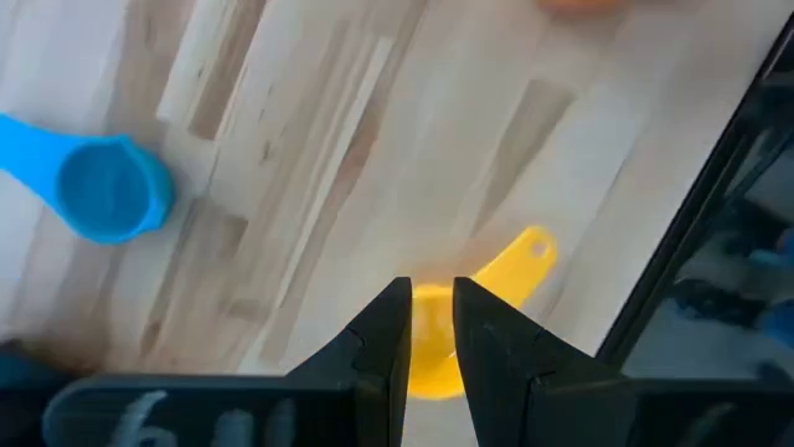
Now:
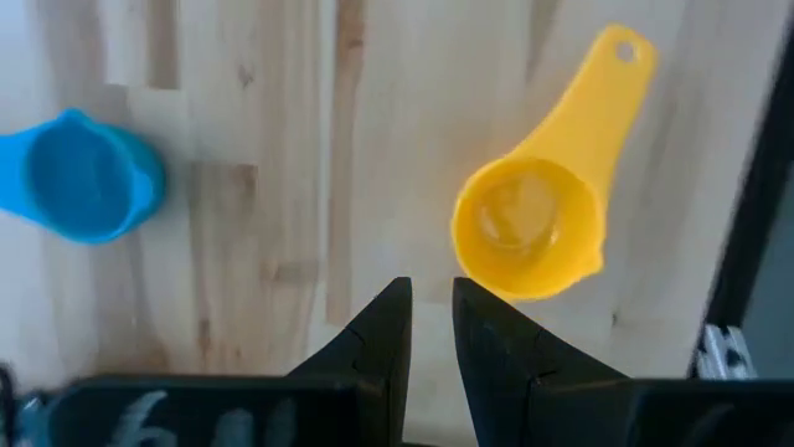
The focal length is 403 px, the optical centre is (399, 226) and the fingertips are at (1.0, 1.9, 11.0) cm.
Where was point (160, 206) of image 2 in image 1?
[158, 228]
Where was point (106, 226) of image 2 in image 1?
[111, 232]
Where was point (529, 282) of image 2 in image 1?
[434, 382]
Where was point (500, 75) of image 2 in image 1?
[454, 224]
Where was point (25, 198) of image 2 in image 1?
[53, 190]
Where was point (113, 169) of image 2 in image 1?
[135, 190]
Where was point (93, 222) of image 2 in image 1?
[102, 226]
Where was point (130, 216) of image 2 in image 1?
[135, 231]
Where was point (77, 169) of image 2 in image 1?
[104, 179]
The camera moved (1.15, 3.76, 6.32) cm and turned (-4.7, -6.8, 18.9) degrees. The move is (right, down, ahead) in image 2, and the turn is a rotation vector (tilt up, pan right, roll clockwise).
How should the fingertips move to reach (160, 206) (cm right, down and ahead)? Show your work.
Match in image 1: (158, 228)
Lens distortion: small
Corrected for the turn = (158, 228) rotated by (4.7, 6.8, -18.9) degrees = (226, 262)
Parallax in x = 226 − 160 = 66 px
Pixels from centre = 226 − 399 = -173 px
Depth = (focal length × move right − pixels from centre × move ahead) ÷ parallax = (403 × 1.15 − (-173) × 6.32) ÷ 66 = (463.45 − (-1093.36)) ÷ 66 = 1556.81 ÷ 66 = 23.6 cm
Right of the camera ≈ -14.2 cm
Down from the camera ≈ -1.2 cm
Offset = (right, down, depth) − fingertips = (-14.2, -1.2, 23.6) − (1.0, 1.9, 11.0) = (-15.2, -3.1, 12.6) cm
Would the fingertips close on that exact spot? no
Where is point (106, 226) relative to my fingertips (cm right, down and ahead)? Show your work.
Match in image 1: (111, 232)
Lens distortion: small
Corrected for the turn = (111, 232) rotated by (4.7, 6.8, -18.9) degrees = (189, 279)
Parallax in x = 189 − 106 = 83 px
Pixels from centre = 189 − 399 = -210 px
Depth = (focal length × move right − pixels from centre × move ahead) ÷ parallax = (403 × 1.15 − (-210) × 6.32) ÷ 83 = (463.45 − (-1327.2)) ÷ 83 = 1790.65 ÷ 83 = 21.6 cm
Right of the camera ≈ -16.0 cm
Down from the camera ≈ 0.0 cm
Offset = (right, down, depth) − fingertips = (-16.0, 0.0, 21.6) − (1.0, 1.9, 11.0) = (-17.0, -1.9, 10.6) cm
Would the fingertips close on that exact spot? no
